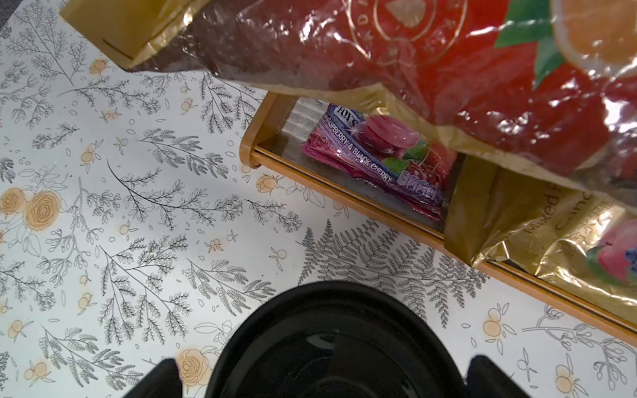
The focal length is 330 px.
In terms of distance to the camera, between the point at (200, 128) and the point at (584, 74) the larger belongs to the point at (200, 128).
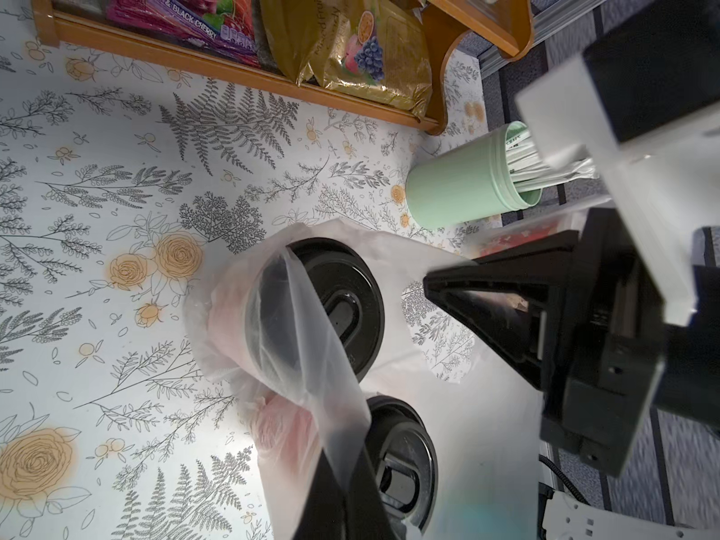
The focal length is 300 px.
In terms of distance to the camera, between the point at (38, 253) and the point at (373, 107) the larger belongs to the point at (373, 107).
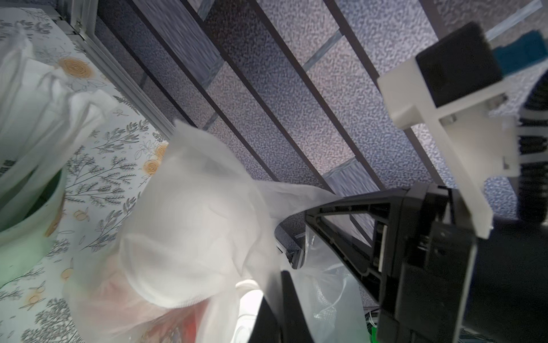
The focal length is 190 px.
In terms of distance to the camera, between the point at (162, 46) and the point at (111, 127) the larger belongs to the point at (162, 46).
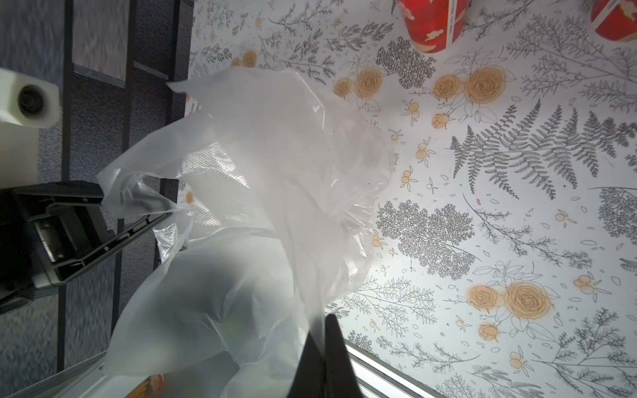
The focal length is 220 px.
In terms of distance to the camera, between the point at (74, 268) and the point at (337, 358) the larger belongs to the point at (74, 268).
